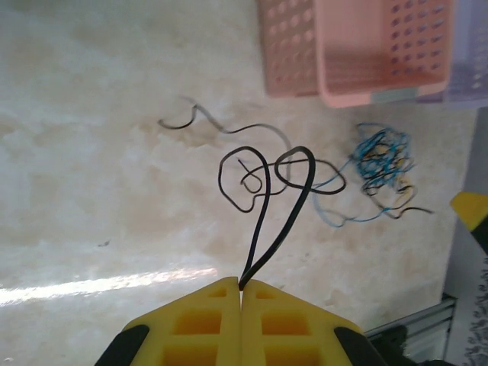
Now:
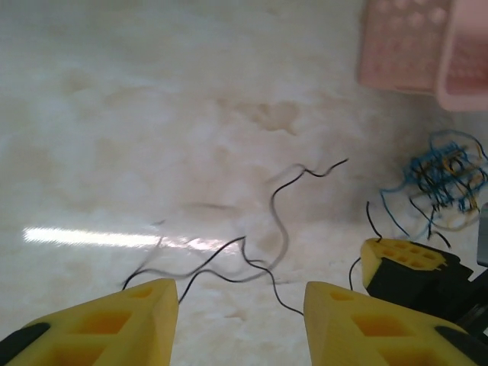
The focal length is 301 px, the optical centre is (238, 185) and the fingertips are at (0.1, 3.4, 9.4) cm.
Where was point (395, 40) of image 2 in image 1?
[286, 57]
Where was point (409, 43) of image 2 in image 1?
[295, 57]
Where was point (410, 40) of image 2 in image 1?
[295, 55]
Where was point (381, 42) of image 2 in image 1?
[277, 59]
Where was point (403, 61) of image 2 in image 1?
[295, 73]
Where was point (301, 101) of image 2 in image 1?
[220, 117]
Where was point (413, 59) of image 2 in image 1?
[301, 70]
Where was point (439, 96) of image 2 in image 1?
[324, 97]
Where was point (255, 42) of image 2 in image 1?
[168, 73]
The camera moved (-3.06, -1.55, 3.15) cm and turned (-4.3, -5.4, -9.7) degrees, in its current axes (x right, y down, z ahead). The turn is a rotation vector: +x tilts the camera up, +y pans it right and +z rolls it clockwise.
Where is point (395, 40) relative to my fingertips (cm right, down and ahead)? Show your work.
Match in image 1: (286, 57)
Lens distortion: small
Without the rotation = (286, 57) rotated by (4.3, 5.4, 9.7) degrees = (342, 39)
Parallax in x = 342 - 395 = -53 px
Pixels from centre = 342 - 238 = 104 px
Depth = (focal length · move right - pixels from centre · move ahead) / parallax = (301 · (-3.06) - 104 · 3.15) / (-53) = (-921.06 - 327.6) / (-53) = -1248.66 / (-53) = 23.6 cm
Right of the camera ≈ 12.4 cm
Down from the camera ≈ -11.5 cm
From the fingertips = (right, down, depth) - fingertips = (12.4, -11.5, 23.6) - (0.1, 3.4, 9.4) = (12.3, -14.9, 14.2) cm
Between the fingers? no
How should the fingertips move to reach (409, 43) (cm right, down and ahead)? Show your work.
Match in image 1: (295, 57)
Lens distortion: small
Without the rotation = (295, 57) rotated by (4.3, 5.4, 9.7) degrees = (352, 40)
Parallax in x = 352 - 409 = -57 px
Pixels from centre = 352 - 238 = 114 px
Depth = (focal length · move right - pixels from centre · move ahead) / parallax = (301 · (-3.06) - 114 · 3.15) / (-57) = (-921.06 - 359.1) / (-57) = -1280.16 / (-57) = 22.5 cm
Right of the camera ≈ 13.0 cm
Down from the camera ≈ -10.8 cm
From the fingertips = (right, down, depth) - fingertips = (13.0, -10.8, 22.5) - (0.1, 3.4, 9.4) = (12.9, -14.2, 13.1) cm
Between the fingers? no
